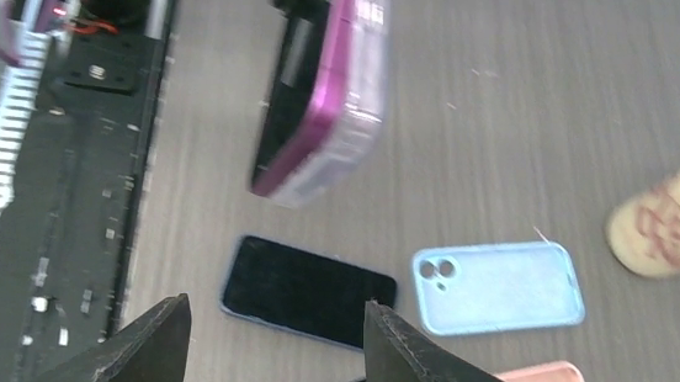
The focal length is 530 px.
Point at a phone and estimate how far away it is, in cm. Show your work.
Pixel: (295, 291)
Endpoints: (298, 332), (321, 255)
Size in pixels = sqrt((321 - 298)^2 + (332 - 255)^2) = 80 px
Physical size: about 6.9 cm
Depth = focal length * physical size / size in pixels = 530 * 6.9 / 80 = 45.7 cm
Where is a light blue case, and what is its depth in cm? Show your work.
Pixel: (501, 287)
Endpoints: (494, 245), (502, 330)
Size in pixels = sqrt((502 - 494)^2 + (330 - 245)^2) = 85 px
Physical size: about 7.8 cm
Depth = focal length * physical size / size in pixels = 530 * 7.8 / 85 = 48.6 cm
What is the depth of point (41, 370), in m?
0.406
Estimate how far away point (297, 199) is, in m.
0.177
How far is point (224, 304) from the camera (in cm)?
43.5
